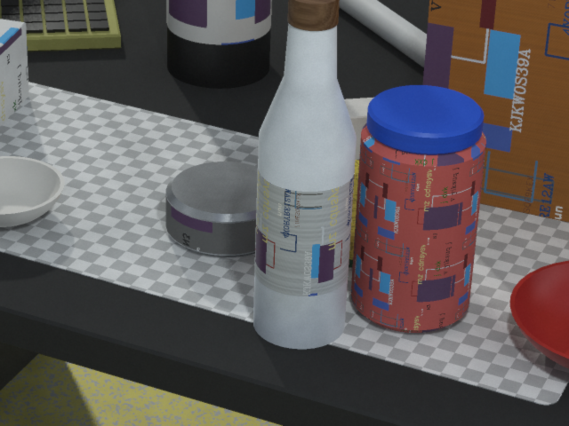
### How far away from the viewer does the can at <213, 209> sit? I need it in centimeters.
116 cm

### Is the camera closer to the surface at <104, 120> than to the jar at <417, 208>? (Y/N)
N

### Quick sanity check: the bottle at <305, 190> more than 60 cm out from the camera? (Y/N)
Y

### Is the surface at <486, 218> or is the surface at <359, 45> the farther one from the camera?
the surface at <359, 45>

